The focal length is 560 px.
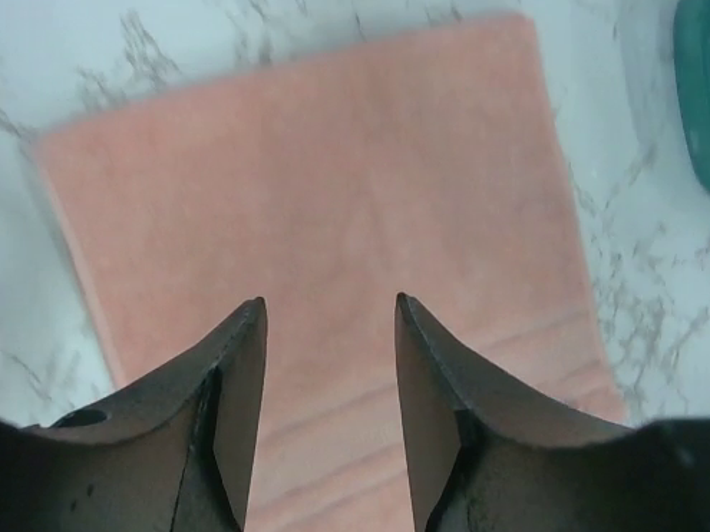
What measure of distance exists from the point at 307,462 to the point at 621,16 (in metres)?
0.419

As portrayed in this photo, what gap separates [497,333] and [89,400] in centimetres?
29.4

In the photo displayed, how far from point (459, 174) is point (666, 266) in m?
0.195

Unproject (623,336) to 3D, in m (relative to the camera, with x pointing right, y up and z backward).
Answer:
(0.215, -0.056, -0.461)

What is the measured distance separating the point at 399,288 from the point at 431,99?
0.461 feet

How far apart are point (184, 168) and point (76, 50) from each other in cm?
10.1

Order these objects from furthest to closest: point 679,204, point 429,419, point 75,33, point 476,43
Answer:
point 679,204 > point 476,43 > point 75,33 > point 429,419

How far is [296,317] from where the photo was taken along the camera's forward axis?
397 millimetres

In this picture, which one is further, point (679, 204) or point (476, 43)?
point (679, 204)

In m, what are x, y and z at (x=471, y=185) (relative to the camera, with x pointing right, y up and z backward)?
(0.086, 0.060, -0.420)

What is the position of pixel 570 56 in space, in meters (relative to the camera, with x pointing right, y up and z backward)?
(0.167, 0.162, -0.432)

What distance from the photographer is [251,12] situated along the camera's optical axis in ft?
1.229

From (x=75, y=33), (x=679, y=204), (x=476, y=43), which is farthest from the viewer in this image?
(x=679, y=204)

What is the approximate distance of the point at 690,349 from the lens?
1.564ft

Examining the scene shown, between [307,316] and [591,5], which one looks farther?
[591,5]

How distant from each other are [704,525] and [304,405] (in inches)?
15.16

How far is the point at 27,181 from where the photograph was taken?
0.350 metres

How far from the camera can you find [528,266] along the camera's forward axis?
43.6cm

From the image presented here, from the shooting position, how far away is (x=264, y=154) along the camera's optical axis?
1.258ft

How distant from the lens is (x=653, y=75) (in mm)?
450

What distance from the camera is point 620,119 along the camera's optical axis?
446 mm

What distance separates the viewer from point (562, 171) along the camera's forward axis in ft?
1.434

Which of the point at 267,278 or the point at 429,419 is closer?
the point at 429,419
